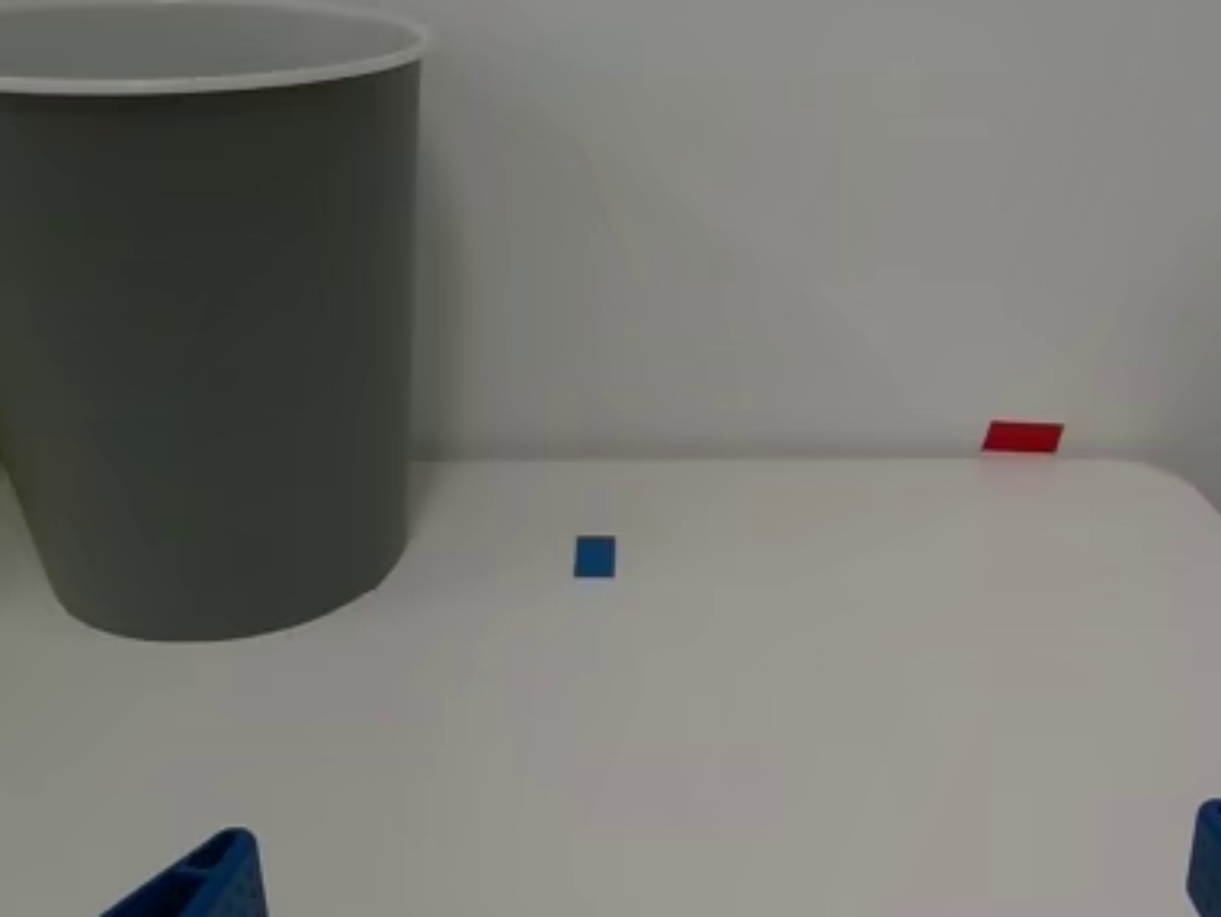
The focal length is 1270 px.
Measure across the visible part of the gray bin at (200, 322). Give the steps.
Real size ~ 28.5 cm
Opposite edges: (193, 1), (193, 639)
Apparent size = 639 - 1 = 638 px
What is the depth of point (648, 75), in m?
0.602
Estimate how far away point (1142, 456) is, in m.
0.732
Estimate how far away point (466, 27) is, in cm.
58.4
